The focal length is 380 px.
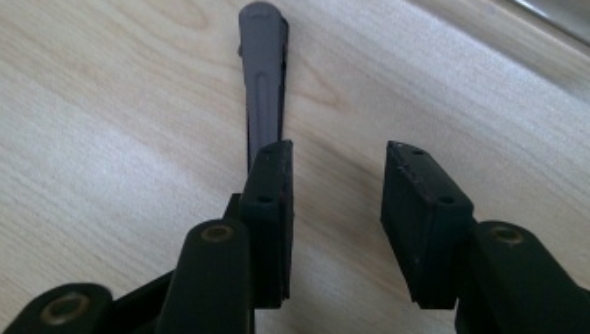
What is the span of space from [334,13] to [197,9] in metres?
0.043

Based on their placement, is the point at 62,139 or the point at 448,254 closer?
the point at 448,254

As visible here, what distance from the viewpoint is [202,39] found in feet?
0.395

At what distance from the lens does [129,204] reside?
0.123 metres

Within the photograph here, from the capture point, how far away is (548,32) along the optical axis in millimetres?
111

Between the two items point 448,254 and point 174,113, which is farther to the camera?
point 174,113

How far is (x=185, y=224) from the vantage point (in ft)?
0.399

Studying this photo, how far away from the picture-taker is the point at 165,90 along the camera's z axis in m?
0.122

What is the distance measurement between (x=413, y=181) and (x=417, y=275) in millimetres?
19

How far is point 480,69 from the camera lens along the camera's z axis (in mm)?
113

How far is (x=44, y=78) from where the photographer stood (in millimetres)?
125

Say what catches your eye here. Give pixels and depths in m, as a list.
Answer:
- table (69, 81): 0.124 m

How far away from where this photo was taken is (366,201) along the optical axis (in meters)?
0.117

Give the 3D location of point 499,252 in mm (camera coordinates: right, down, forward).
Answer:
(35, 15, 64)

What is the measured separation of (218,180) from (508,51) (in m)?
0.097

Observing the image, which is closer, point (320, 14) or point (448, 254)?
point (448, 254)

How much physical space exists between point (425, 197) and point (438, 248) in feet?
0.033

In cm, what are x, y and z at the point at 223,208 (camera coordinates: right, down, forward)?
(-2.2, 1.3, 12.1)
